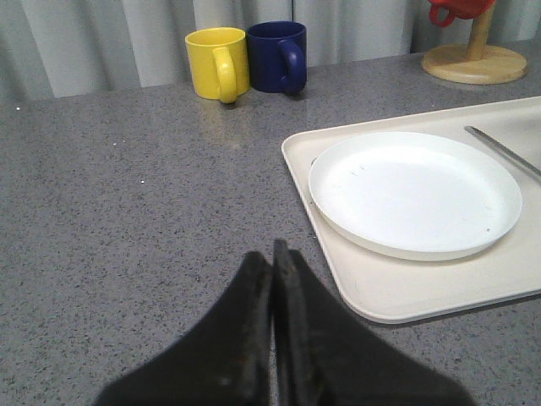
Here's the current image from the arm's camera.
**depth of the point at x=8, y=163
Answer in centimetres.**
50.2 centimetres.

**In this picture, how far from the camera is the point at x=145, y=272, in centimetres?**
34.0 centimetres.

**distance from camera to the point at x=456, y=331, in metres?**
Roughly 0.278 metres.

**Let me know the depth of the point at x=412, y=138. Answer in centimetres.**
Roughly 45.5 centimetres from the viewpoint.

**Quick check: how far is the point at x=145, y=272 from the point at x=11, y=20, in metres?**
roughly 0.516 metres

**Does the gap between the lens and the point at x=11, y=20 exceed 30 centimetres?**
yes

